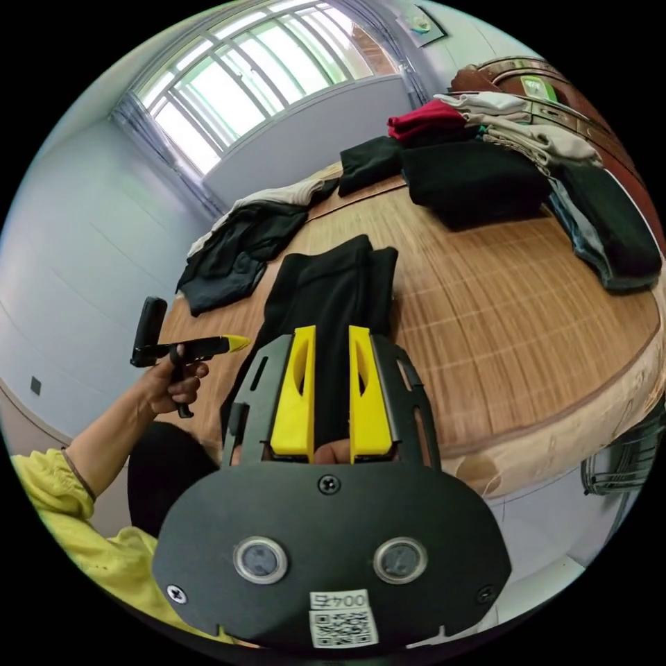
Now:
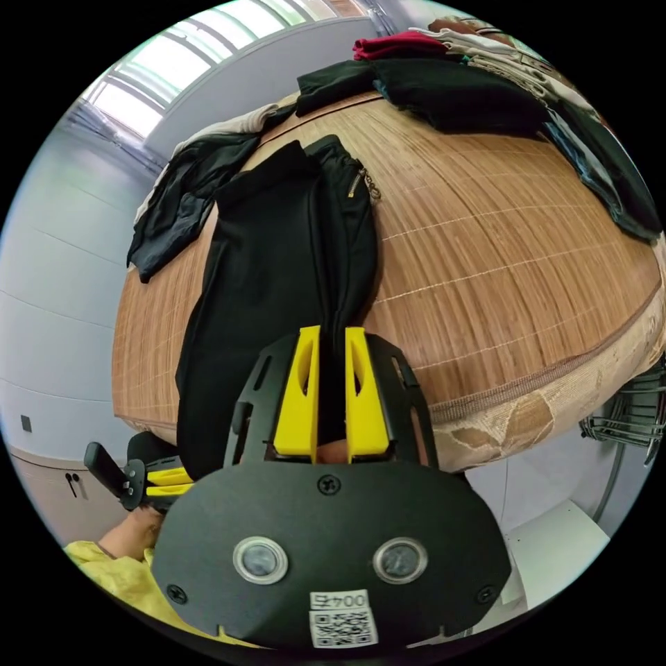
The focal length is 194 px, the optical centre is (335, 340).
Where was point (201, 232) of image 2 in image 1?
[254, 292]
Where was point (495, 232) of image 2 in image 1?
[471, 330]
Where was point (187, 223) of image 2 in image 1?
[242, 281]
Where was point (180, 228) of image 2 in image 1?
[235, 283]
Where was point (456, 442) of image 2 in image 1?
hidden
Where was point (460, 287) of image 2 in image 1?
[435, 374]
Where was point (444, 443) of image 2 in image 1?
hidden
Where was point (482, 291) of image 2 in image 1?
[450, 377]
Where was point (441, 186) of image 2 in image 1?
[438, 290]
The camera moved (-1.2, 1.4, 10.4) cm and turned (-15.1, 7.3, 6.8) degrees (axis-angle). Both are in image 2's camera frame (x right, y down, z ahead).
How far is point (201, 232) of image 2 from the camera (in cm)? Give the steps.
Same point in image 1: (254, 292)
Lens distortion: too large to triangulate
Depth by eye ≈ 37.3 cm
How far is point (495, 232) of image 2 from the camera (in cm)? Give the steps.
Same point in image 1: (471, 330)
Lens distortion: too large to triangulate
Depth by eye ≈ 14.6 cm
